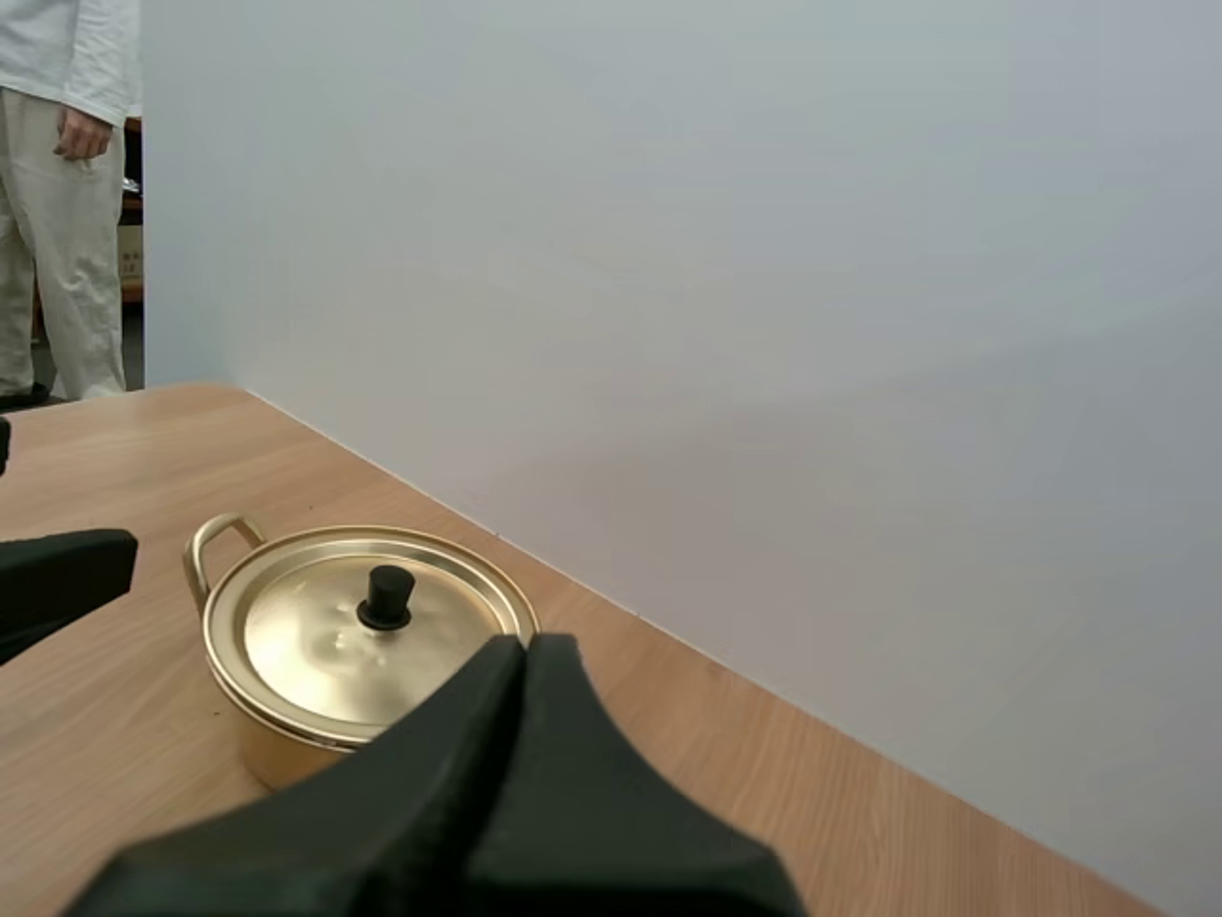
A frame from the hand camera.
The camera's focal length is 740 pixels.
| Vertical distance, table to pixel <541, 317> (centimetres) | 19 |
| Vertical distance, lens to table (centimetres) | 34 |
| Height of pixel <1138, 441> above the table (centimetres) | 26 |
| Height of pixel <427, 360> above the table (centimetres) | 11 |
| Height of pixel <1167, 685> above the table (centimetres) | 14 |
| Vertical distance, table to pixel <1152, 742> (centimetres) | 10 |
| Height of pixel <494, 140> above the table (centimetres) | 29 |
